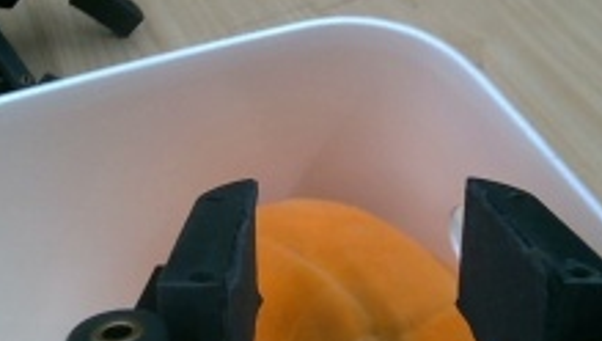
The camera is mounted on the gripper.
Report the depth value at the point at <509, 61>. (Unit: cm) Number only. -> 37.6
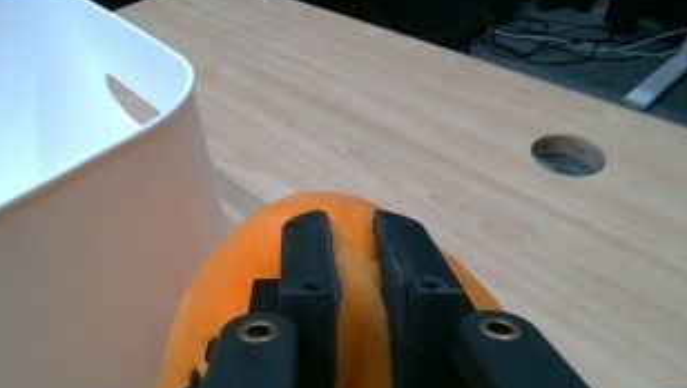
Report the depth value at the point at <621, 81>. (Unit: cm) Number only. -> 163.8
